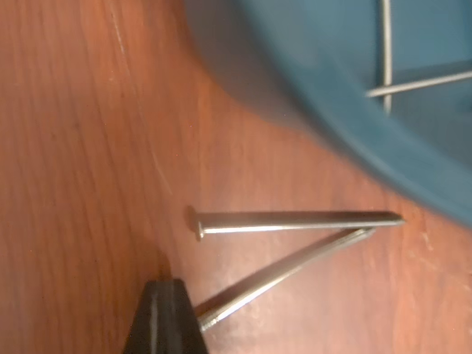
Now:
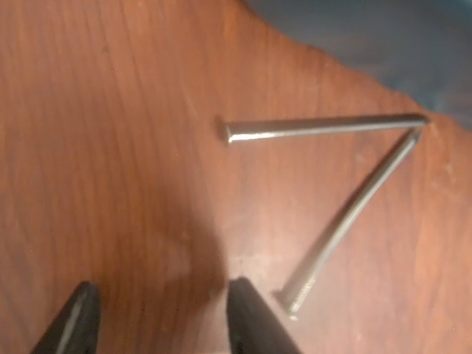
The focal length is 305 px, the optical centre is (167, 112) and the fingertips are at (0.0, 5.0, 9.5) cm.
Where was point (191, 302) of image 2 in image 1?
out of view
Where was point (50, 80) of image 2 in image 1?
[18, 158]
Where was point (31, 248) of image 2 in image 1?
out of view
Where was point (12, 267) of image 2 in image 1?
out of view
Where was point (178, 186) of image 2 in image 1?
[151, 263]
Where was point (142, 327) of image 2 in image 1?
out of view
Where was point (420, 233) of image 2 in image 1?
[399, 302]
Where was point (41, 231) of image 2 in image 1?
[8, 315]
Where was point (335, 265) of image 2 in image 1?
[312, 337]
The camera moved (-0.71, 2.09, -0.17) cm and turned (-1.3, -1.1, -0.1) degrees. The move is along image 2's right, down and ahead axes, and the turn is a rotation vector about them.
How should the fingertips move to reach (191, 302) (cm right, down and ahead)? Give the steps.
Same point in image 1: out of view, so can't triangulate
Depth ≈ 10.5 cm
Right of the camera ≈ 0.8 cm
Down from the camera ≈ 6.1 cm
Offset = (right, down, depth) − fingertips = (0.8, 6.1, 10.5) − (0.0, 5.0, 9.5) = (0.8, 1.1, 1.0) cm
Is that point where the fingertips would close? maybe
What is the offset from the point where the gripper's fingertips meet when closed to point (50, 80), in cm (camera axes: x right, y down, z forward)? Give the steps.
Same point in image 1: (18, 158)
Lens distortion: small
Without the rotation = (18, 158) rotated by (1.3, 1.1, 0.1) degrees = (26, 150)
Parallax in y = 150 − 80 = 70 px
Pixels from centre = 150 − 112 = 38 px
Depth = (focal length × move down − pixels from centre × move ahead) / parallax = (305 × 2.09 − 38 × (-0.17)) / 70 = (637.45 − (-6.46)) / 70 = 643.91 / 70 = 9.2 cm
Right of the camera = (x − centre x) × depth / focal length = (50 − 167) × 9.2 / 305 = -3.5 cm
Down from the camera = (y − centre y) × depth / focal length = (80 − 112) × 9.2 / 305 = -1.0 cm
Offset = (right, down, depth) − fingertips = (-3.5, -1.0, 9.2) − (0.0, 5.0, 9.5) = (-3.5, -6.0, -0.3) cm
Is that point where the fingertips would close? no
